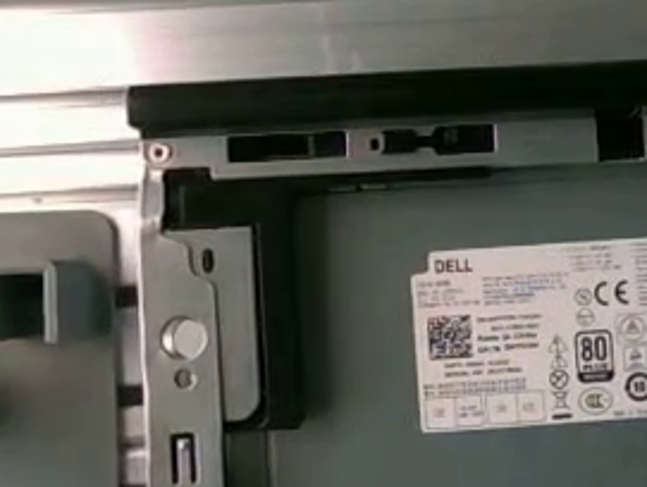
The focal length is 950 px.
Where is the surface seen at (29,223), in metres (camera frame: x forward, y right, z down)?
(0.383, -0.116, -0.008)

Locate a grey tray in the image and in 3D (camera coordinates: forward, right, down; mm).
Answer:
(25,483), at (380, -117, 95)

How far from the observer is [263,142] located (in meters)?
0.216

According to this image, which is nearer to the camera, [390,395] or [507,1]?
[390,395]

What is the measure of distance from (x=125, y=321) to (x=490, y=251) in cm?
20.3

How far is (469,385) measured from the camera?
22.2 centimetres

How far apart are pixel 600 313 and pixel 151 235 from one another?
0.105 metres

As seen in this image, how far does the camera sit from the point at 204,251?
212 millimetres

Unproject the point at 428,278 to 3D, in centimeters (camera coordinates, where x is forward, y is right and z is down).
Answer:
(22.3, 2.5, 0.8)

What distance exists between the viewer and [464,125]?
8.38 inches

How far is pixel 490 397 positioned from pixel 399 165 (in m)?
0.059

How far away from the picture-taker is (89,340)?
1.247 ft

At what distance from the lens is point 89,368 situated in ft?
1.247

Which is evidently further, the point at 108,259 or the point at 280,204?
the point at 108,259

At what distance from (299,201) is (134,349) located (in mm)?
184

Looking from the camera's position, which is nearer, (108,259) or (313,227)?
(313,227)

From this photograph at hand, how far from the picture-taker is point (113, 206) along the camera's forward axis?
1.268ft

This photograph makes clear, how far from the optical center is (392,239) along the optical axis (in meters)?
0.223
